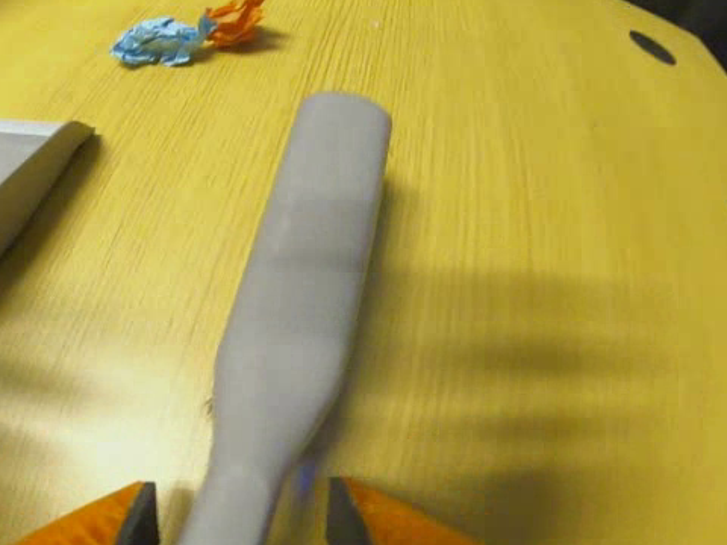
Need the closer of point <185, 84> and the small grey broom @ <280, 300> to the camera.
the small grey broom @ <280, 300>
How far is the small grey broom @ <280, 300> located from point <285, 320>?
6 millimeters
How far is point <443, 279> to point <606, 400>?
96 millimeters
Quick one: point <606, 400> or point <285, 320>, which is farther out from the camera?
point <606, 400>
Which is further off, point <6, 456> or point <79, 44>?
point <79, 44>
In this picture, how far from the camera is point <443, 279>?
206 millimeters
